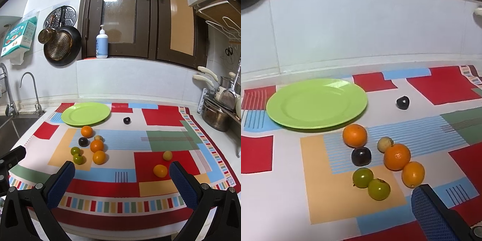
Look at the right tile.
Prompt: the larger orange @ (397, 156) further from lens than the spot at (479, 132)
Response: no

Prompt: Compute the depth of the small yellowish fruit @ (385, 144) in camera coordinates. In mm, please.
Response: 350 mm

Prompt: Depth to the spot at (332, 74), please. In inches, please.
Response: 23 in

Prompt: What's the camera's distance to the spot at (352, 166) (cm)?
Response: 33 cm

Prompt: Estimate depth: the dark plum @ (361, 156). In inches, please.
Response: 13 in

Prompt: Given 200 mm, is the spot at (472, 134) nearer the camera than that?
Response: no

